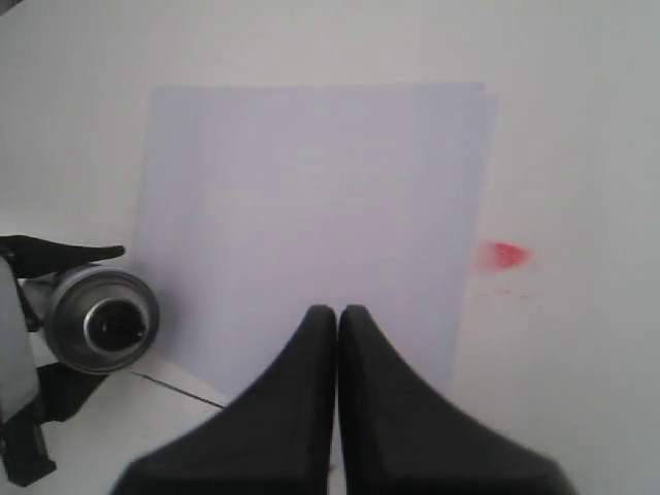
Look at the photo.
Planning a pinch grasp on the can at <61, 308>: how wide is it, in centimeters? Just the number. Answer: 6.5
Can you tell me which is farther away, the can at <61, 308> or the red stain at <502, 255>? Answer: can
Camera-to-paper at <308, 196> range, in centimeters? Just the number. Answer: 30.7
Estimate how far the can at <61, 308> lies from the paper at <308, 196> in the physical scene. [centimeters] Just the number. Answer: 15.5
